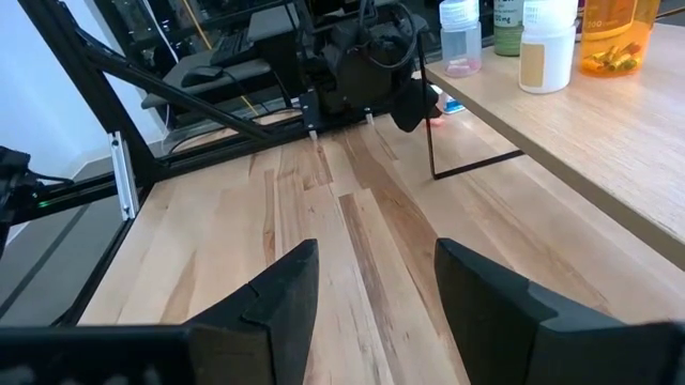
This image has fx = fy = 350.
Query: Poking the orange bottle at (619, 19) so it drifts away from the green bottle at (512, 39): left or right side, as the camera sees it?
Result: Left.
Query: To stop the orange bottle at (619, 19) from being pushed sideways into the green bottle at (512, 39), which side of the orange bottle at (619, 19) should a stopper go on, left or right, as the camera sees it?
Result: Left.
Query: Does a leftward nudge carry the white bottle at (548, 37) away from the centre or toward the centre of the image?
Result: Toward the centre.
